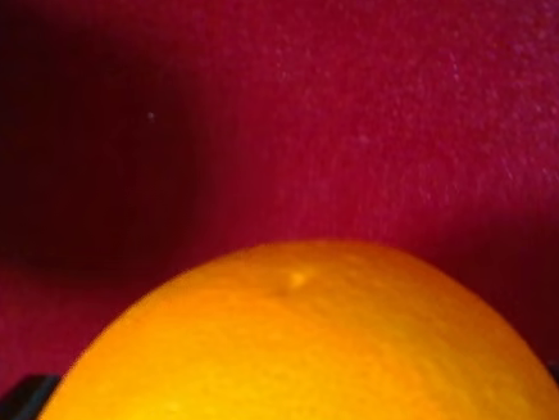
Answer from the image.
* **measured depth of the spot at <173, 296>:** 8.8 centimeters
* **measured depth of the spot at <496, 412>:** 7.5 centimeters
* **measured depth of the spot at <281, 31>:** 18.0 centimeters
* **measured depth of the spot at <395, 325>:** 7.9 centimeters
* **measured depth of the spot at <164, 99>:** 18.5 centimeters
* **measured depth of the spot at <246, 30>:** 18.0 centimeters
